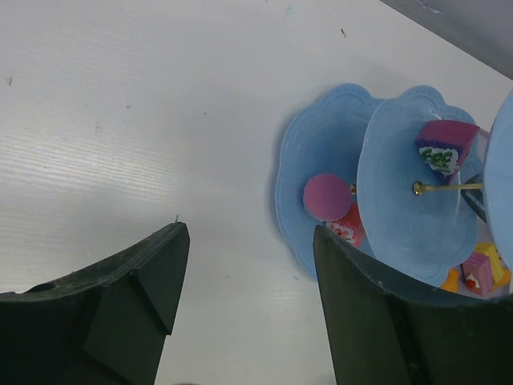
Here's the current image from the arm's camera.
From fingertips to the purple cake at (x=444, y=140), what's the distance? Report lengths in centimeters. Number only.
24.9
From fingertips to the pink ball, what's the distance? Report lengths in centimeters. Number only.
22.5
